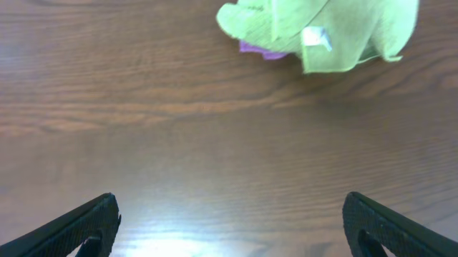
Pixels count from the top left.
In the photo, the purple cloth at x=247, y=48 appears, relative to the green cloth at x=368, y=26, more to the left.
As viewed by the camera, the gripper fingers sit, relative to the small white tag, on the left.
